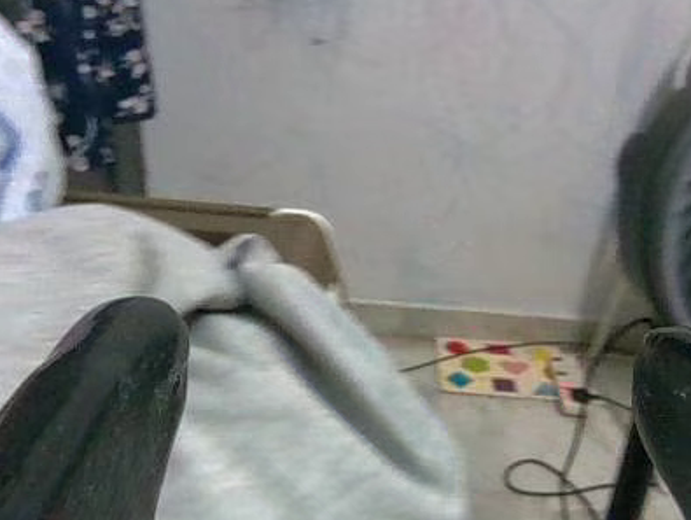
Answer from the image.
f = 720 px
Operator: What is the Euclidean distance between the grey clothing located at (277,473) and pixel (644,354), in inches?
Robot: 4.3 in
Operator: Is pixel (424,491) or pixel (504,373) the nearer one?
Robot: pixel (424,491)
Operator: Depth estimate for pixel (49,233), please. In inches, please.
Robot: 8.0 in
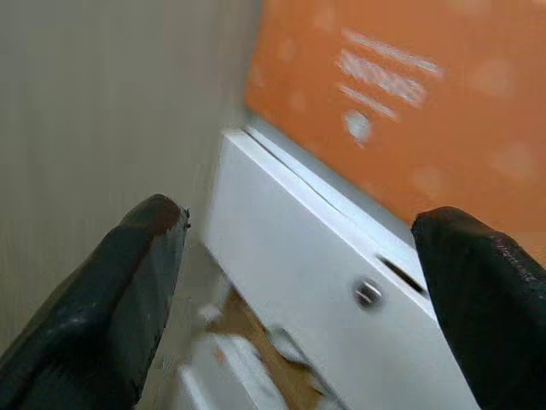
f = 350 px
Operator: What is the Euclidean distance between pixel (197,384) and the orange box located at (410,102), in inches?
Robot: 20.5 in
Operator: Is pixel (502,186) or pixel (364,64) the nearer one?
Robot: pixel (502,186)
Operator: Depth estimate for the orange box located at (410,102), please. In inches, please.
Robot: 8.3 in
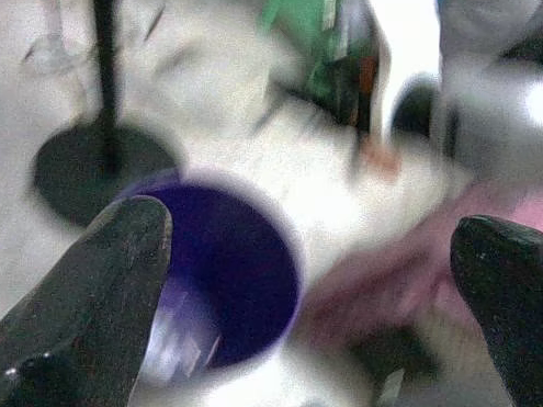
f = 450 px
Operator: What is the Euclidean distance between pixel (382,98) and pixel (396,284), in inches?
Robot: 17.7 in
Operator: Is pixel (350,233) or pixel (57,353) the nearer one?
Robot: pixel (57,353)
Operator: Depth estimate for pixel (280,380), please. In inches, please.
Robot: 31.7 in
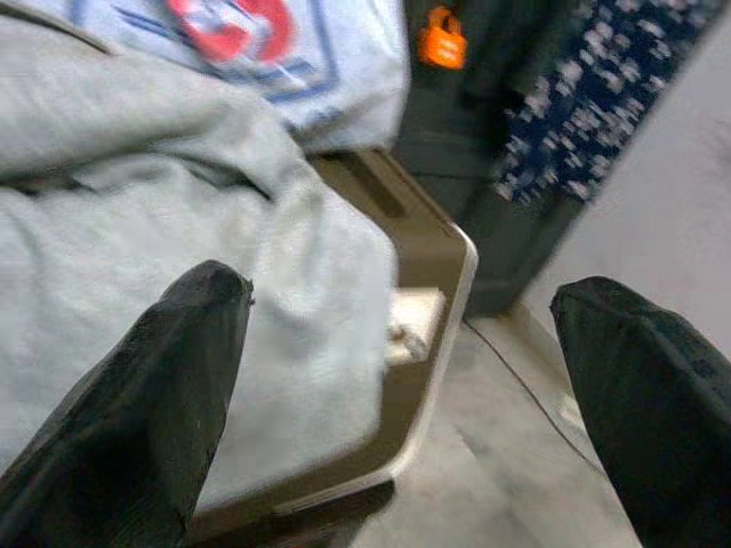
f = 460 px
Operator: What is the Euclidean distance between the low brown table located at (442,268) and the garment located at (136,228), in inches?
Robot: 7.3 in
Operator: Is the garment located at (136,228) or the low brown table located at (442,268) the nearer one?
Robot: the garment
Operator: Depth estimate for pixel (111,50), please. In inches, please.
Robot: 8.3 in
